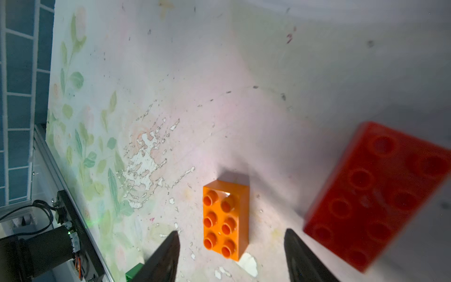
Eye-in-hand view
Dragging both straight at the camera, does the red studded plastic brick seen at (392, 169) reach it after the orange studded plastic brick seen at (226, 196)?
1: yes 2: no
2
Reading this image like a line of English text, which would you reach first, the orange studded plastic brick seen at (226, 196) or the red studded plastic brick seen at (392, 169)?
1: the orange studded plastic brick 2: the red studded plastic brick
1
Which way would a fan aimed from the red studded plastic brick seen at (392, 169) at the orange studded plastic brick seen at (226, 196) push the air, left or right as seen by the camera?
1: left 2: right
1
